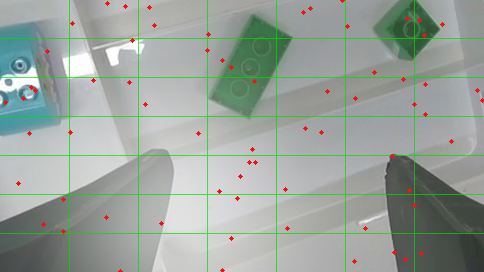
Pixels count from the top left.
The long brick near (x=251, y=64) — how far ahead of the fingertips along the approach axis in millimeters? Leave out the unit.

148

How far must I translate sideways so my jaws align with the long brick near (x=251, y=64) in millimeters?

24 to the left

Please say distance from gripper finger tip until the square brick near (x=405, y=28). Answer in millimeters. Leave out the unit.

224

